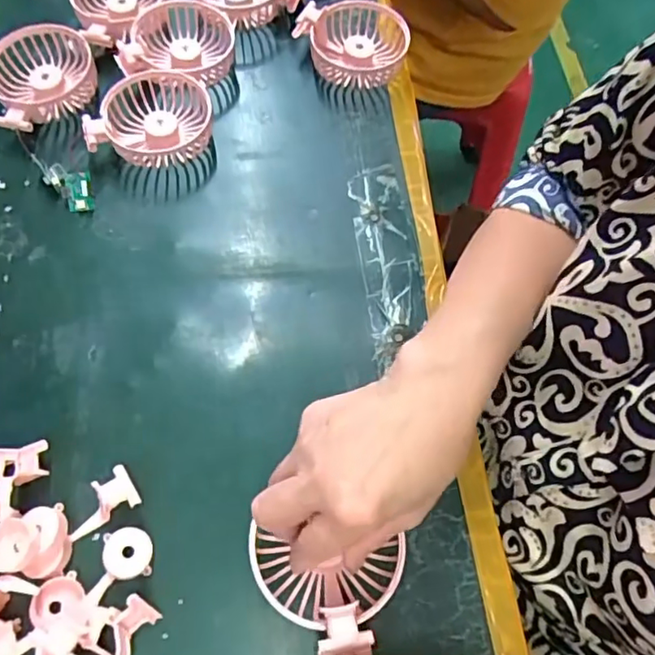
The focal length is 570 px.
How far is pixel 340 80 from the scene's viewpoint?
0.525m

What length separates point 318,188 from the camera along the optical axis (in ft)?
1.564

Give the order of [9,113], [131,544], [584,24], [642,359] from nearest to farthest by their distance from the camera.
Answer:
[642,359] → [131,544] → [9,113] → [584,24]

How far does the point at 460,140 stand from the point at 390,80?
910 mm

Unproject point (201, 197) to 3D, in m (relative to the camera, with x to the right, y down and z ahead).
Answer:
(-0.108, -0.111, 0.483)

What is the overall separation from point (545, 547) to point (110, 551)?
263 millimetres

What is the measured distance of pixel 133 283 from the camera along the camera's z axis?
43.2cm

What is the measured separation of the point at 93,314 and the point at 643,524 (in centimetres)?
36.7

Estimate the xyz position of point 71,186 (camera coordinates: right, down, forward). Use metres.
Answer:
(-0.206, -0.113, 0.448)

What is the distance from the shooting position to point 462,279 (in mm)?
372

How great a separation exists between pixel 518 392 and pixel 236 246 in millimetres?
234

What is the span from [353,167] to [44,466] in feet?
1.079

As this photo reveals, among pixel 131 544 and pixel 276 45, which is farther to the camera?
pixel 276 45

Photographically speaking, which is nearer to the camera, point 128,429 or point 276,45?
point 128,429

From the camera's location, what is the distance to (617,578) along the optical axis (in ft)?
0.959

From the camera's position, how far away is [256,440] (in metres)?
0.395

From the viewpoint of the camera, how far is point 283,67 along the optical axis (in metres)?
0.536

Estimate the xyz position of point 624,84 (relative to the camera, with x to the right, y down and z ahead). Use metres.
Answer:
(0.162, -0.133, 0.315)

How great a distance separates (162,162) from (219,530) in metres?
0.286

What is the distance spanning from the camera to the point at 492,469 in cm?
40.1

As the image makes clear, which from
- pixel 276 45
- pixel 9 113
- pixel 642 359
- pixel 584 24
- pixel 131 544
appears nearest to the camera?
pixel 642 359

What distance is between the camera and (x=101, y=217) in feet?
1.485

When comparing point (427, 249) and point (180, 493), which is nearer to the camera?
point (180, 493)
